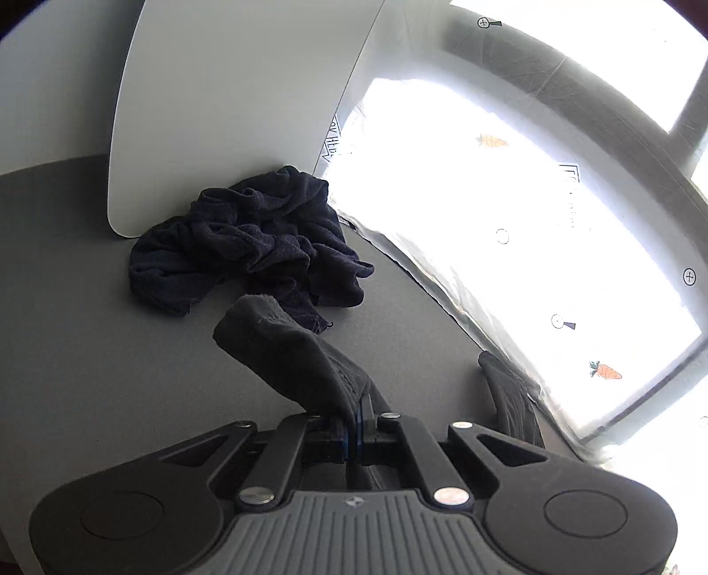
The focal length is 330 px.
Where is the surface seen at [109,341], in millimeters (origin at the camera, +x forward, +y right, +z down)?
(261, -238, 19)

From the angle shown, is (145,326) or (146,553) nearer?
(146,553)

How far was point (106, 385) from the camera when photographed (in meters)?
0.235

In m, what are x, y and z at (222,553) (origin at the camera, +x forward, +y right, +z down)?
(0.043, -0.022, 0.040)

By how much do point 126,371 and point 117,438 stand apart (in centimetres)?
6.6

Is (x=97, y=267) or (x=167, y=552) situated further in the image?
(x=97, y=267)

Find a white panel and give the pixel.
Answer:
[230,102]

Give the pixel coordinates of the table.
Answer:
[89, 354]

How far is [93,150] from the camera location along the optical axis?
0.326 metres

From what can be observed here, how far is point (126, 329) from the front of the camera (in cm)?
27.7

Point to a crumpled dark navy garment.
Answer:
(248, 243)

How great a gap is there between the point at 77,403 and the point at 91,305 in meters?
0.111

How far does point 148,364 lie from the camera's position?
26.8 cm

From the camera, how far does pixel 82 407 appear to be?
0.213 metres

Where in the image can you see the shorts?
[292, 354]

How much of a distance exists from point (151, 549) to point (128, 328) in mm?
307

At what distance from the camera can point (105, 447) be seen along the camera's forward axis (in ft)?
0.673

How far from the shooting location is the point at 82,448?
7.62 inches

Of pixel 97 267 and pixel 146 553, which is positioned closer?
pixel 146 553

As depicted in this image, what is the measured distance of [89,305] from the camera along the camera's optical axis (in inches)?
10.57

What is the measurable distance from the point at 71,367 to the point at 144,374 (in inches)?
3.17
